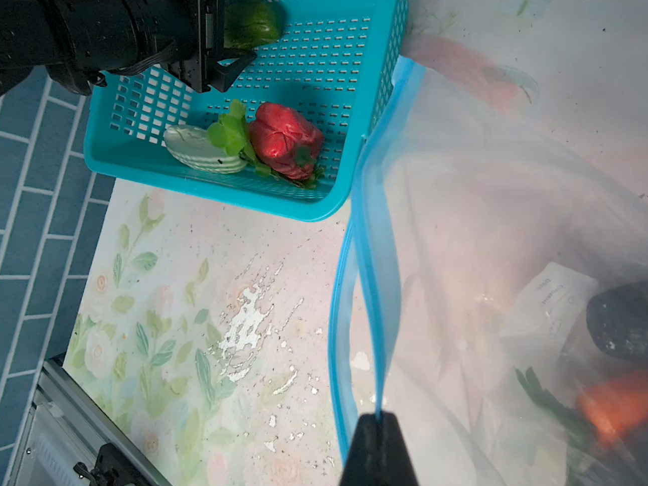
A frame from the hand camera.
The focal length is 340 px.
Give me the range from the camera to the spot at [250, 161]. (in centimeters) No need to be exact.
Maybe 35 cm.
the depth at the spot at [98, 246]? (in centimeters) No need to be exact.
About 59 cm.
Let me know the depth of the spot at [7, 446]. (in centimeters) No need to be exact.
The depth is 65 cm.
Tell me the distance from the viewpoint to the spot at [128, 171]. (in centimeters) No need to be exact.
Maybe 38 cm.
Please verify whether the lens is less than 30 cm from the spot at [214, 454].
nope
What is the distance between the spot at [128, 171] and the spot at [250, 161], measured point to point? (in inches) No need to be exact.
I get 5 in.
